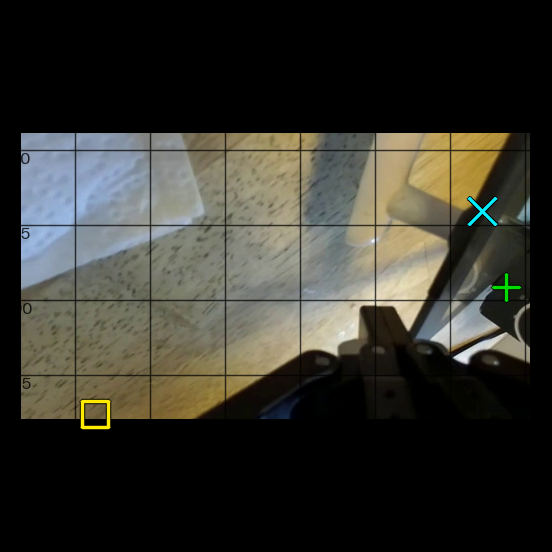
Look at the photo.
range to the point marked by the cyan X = 0.107 m
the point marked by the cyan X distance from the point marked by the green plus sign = 0.208 m
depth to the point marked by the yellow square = 0.188 m
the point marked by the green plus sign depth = 0.280 m
